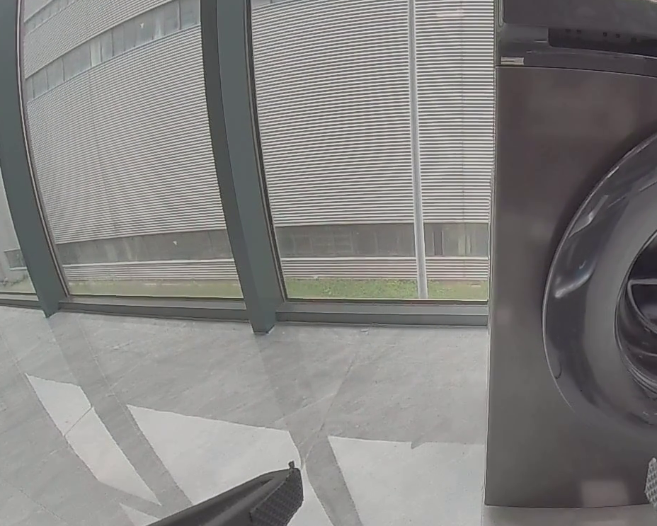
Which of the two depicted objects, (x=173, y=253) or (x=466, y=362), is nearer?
(x=466, y=362)

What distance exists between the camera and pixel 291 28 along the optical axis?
1094 millimetres

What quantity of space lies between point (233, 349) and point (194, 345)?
0.188 meters

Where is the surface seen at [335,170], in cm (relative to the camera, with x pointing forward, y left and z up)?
(121.1, -1.4, 29.9)

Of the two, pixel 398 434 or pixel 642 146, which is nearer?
pixel 642 146

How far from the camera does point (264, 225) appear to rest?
4.362 feet

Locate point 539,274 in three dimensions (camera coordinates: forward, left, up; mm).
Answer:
(357, -228, -11)

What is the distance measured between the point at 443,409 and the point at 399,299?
53.0 cm

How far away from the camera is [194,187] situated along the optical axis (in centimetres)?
141.2

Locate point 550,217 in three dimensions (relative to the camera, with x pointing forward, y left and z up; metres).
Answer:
(0.333, -0.225, 0.051)

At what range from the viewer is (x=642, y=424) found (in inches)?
14.29

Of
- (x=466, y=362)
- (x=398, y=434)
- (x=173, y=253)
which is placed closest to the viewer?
(x=398, y=434)

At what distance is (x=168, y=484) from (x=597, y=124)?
40.40 inches

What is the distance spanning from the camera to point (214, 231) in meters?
1.457

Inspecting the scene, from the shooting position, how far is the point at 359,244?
1.276 m

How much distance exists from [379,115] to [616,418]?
1.012m

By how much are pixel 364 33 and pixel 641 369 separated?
1110mm

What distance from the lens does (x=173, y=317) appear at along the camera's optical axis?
1.620m

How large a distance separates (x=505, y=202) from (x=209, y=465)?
847 mm

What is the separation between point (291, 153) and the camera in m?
1.246

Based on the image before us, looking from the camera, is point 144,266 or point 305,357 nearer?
point 305,357

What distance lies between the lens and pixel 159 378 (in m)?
1.199

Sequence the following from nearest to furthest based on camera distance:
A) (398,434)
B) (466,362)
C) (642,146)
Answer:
1. (642,146)
2. (398,434)
3. (466,362)
